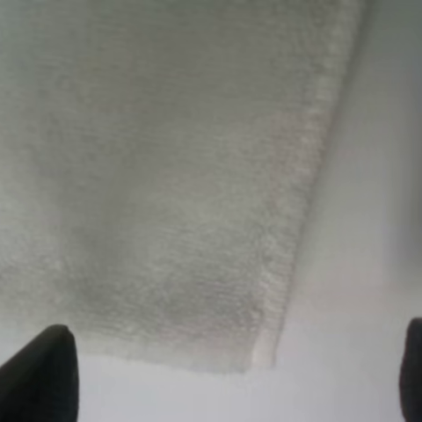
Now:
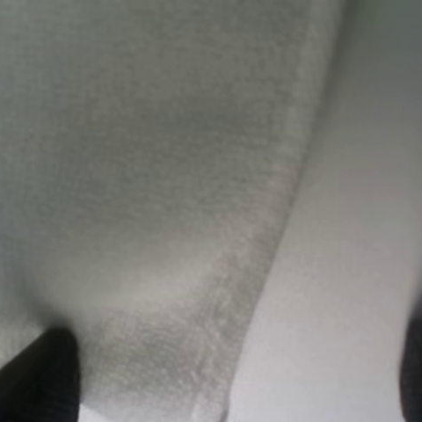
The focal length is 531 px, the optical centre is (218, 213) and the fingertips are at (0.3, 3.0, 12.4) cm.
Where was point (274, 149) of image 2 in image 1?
[306, 111]
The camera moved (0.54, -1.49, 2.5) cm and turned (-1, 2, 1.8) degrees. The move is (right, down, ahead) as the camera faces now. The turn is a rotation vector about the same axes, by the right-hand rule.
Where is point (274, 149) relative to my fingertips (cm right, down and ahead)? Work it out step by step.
In image 1: (306, 111)
Lens distortion: small
Without the rotation = (306, 111) rotated by (1, -2, -1.8) degrees = (284, 99)
Disparity in y = 99 - 149 = -50 px
Pixels from centre = 99 - 213 = -114 px
Depth = (focal length * move down - pixels from centre * move ahead) / disparity = (531 * (-1.49) - (-114) * 2.5) / (-50) = (-791.19 - (-285)) / (-50) = -506.19 / (-50) = 10.1 cm
Right of the camera = (x - centre x) * depth / focal length = (274 - 218) * 10.1 / 531 = 1.1 cm
Down from the camera = (y - centre y) * depth / focal length = (149 - 213) * 10.1 / 531 = -1.2 cm
Offset = (right, down, depth) - fingertips = (1.1, -1.2, 10.1) - (0.3, 3.0, 12.4) = (0.8, -4.2, -2.3) cm
Between the fingers? no
